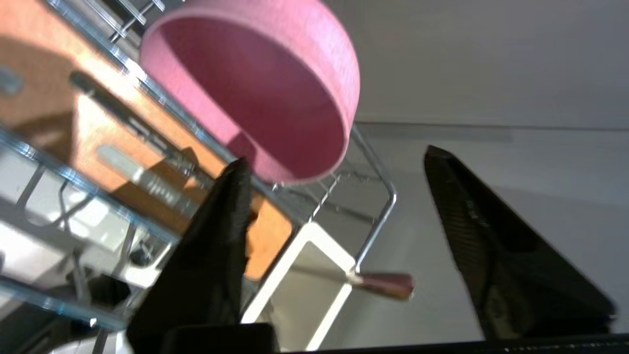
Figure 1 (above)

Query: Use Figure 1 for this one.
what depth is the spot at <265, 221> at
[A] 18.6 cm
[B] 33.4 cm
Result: [A] 18.6 cm
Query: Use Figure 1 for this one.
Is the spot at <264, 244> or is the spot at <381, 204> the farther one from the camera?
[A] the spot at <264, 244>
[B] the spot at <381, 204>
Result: [B] the spot at <381, 204>
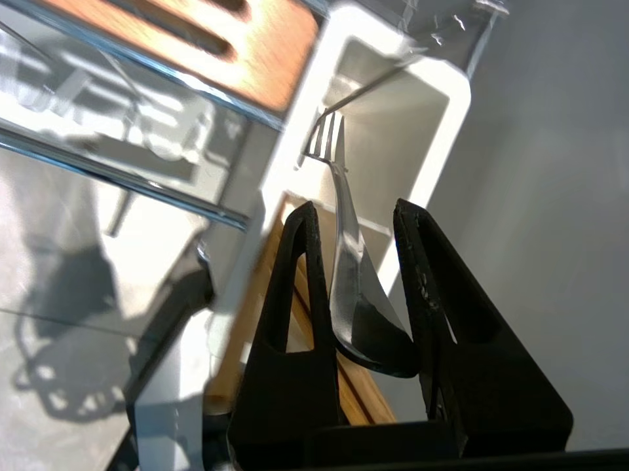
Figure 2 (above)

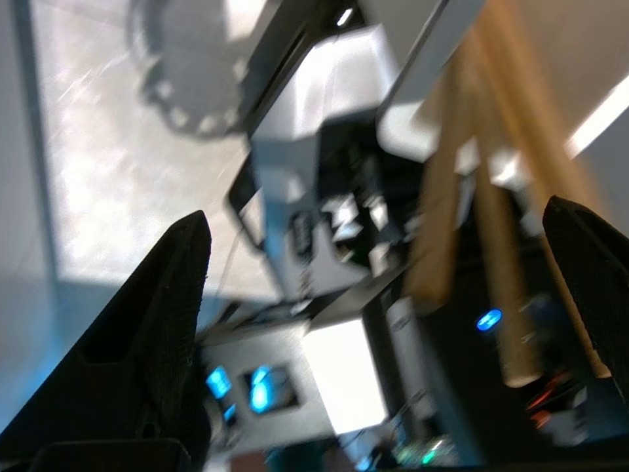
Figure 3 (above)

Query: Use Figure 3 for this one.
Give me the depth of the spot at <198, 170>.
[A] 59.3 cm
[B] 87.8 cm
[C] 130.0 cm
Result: [B] 87.8 cm
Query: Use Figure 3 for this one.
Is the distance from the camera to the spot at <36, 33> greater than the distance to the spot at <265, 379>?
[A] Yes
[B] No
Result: [A] Yes
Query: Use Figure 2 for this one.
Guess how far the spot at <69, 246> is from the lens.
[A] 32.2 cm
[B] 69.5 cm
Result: [B] 69.5 cm
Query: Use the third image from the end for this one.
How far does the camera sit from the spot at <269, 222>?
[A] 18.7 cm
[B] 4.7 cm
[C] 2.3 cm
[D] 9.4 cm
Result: [A] 18.7 cm
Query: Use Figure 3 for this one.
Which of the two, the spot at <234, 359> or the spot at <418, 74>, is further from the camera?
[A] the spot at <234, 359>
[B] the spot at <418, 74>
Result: [A] the spot at <234, 359>
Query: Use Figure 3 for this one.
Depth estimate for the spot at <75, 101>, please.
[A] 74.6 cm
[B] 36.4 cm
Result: [A] 74.6 cm
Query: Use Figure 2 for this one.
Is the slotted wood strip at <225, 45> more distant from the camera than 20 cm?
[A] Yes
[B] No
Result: [B] No
